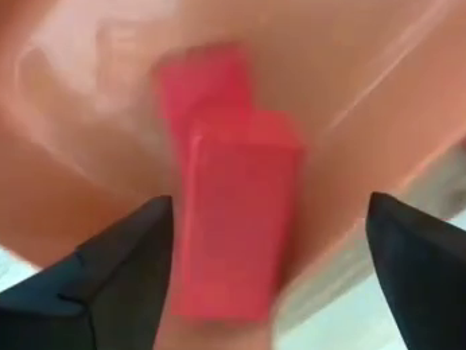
- I want to know how far the red block is from the camera.
- approx. 12.2 cm
- I need the length of the red block.
- approx. 6.5 cm
- Does the width of the red block exceed 5 cm?
- no
